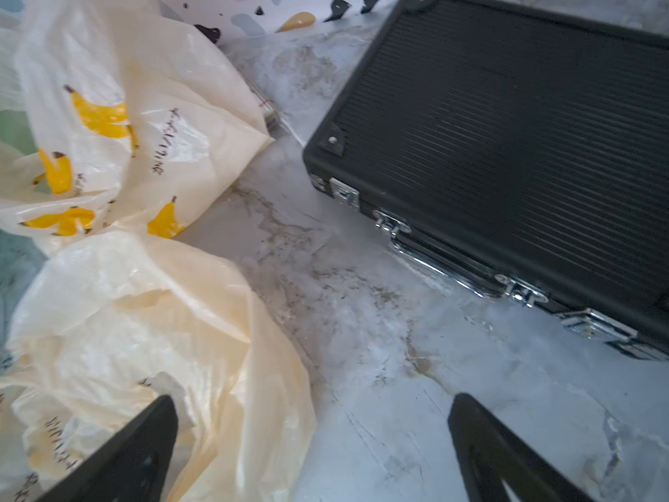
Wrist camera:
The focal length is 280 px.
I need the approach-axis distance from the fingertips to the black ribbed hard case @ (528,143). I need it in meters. 0.156 meters
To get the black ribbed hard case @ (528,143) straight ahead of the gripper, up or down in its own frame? up
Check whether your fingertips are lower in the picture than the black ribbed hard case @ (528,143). yes
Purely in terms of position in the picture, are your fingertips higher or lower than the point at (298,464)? higher
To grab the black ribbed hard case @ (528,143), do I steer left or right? right
